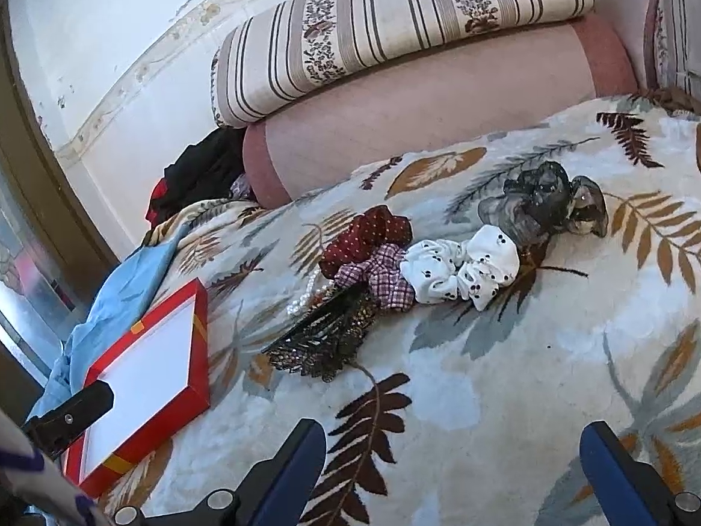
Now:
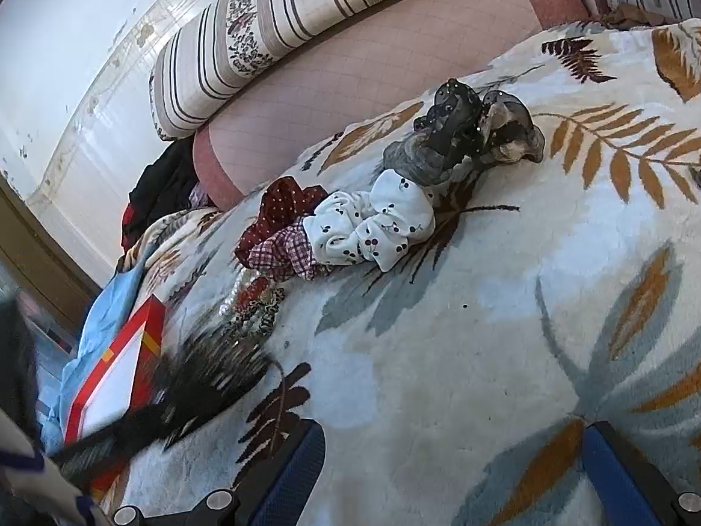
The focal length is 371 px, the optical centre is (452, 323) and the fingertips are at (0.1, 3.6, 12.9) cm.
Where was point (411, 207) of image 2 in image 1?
[505, 259]
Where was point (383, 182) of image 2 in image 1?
[482, 235]
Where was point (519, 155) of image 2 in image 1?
[588, 230]
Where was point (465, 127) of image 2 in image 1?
[560, 205]
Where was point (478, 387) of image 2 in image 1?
[563, 407]
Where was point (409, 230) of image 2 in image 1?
[503, 279]
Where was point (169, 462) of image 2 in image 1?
[233, 445]
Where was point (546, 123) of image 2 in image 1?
[608, 202]
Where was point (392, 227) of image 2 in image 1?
[489, 275]
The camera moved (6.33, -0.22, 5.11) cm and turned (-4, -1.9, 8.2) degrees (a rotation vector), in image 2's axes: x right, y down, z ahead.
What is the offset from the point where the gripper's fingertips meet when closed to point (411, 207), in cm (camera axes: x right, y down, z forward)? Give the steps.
Same point in image 1: (505, 259)
Lens distortion: small
Corrected for the turn = (505, 259) rotated by (4, 1.9, -8.2) degrees = (507, 224)
Shift in x = 507 - 411 = 96 px
Pixels from centre = 507 - 452 = 55 px
Depth = (focal length * move right - pixels from centre * move ahead) / shift = (371 * 6.33 - 55 * 5.11) / 96 = (2348.43 - 281.05) / 96 = 2067.38 / 96 = 21.5 cm
Right of the camera ~ -2.5 cm
Down from the camera ~ -7.0 cm
From the fingertips = (right, down, depth) - fingertips = (-2.5, -7.0, 21.5) - (0.1, 3.6, 12.9) = (-2.6, -10.6, 8.6) cm
Between the fingers? no
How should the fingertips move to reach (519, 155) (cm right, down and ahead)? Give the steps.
Same point in image 1: (588, 230)
Lens distortion: too large to triangulate
Depth ~ 22.0 cm
Right of the camera ~ 4.4 cm
Down from the camera ~ -10.9 cm
From the fingertips = (right, down, depth) - fingertips = (4.4, -10.9, 22.0) - (0.1, 3.6, 12.9) = (4.3, -14.5, 9.1) cm
Between the fingers? no
